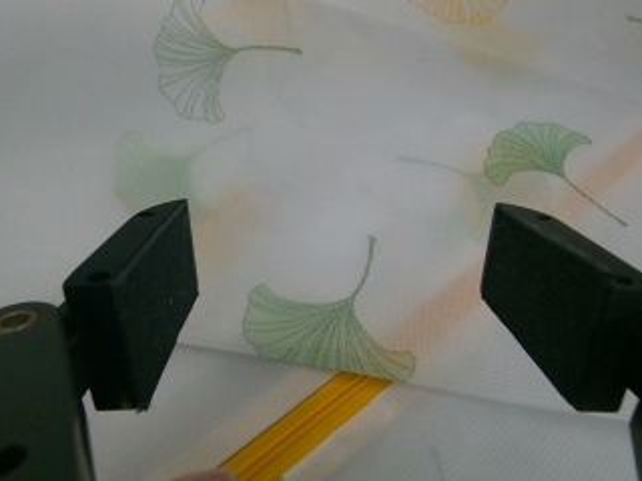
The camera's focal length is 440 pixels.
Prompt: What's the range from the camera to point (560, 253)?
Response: 8.0 cm

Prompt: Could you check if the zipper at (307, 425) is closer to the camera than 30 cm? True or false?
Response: True

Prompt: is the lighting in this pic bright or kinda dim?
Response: it's kinda dim, with soft greyish light and darker corners.

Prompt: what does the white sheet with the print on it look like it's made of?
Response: it looks like a thin, see-through fabric or plastic material.

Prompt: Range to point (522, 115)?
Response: 19.8 cm

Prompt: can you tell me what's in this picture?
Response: two dark gripper jaws are over a whitish, see-through sheet printed with fan-shaped leaves, with a ridged yellow strip running under it and a bit of a fingertip at the bottom edge.

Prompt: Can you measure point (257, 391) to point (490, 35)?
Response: 21.3 cm

